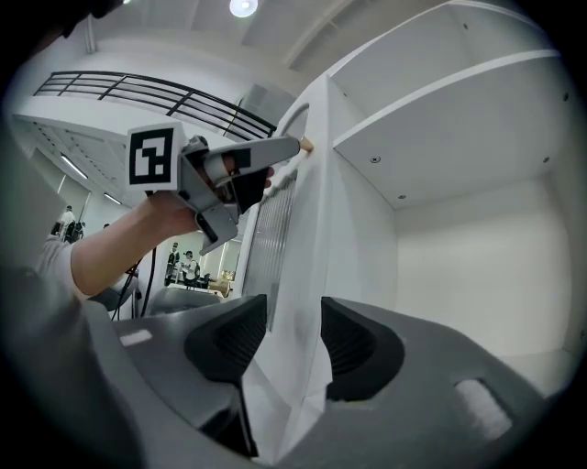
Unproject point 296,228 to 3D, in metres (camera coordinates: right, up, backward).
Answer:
(0.002, 0.005, -0.165)

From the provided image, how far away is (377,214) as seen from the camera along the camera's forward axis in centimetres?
21.0

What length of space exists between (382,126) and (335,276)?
17.5cm

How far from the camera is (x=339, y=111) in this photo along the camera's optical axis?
20.8 centimetres

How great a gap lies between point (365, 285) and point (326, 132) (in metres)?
0.219

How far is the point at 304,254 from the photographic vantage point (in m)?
0.140

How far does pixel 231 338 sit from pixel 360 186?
0.726 feet

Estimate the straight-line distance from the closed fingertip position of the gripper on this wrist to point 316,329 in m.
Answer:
0.043

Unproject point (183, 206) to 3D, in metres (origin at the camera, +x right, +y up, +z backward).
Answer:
(-0.126, 0.030, -0.132)

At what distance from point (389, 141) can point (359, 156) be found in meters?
0.044

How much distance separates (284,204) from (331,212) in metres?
0.108

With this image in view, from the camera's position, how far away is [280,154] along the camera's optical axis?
0.478 ft

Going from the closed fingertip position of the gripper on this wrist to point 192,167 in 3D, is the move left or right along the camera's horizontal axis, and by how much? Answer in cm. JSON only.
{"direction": "left", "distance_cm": 8.5}

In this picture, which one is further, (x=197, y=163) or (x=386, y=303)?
(x=386, y=303)

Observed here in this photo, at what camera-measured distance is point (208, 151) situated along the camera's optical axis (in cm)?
10.9

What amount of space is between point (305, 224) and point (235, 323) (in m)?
0.118

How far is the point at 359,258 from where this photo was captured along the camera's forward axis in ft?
0.526

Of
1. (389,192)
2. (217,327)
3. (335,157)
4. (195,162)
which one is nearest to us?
(217,327)

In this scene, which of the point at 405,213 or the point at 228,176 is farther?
the point at 405,213

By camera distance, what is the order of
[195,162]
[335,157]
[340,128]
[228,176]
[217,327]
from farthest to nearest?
[340,128]
[335,157]
[228,176]
[195,162]
[217,327]

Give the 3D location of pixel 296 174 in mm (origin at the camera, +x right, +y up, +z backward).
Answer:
(3, 97, -219)

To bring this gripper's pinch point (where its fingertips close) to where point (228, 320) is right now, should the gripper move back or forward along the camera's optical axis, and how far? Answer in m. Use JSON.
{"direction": "back", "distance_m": 0.056}

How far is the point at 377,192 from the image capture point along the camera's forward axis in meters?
0.227

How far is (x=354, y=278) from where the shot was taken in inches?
5.93

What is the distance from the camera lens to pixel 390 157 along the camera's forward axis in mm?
155

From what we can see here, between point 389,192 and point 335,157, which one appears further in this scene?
point 389,192

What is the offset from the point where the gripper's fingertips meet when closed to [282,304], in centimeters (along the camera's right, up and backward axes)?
(-0.8, -3.0, -4.2)
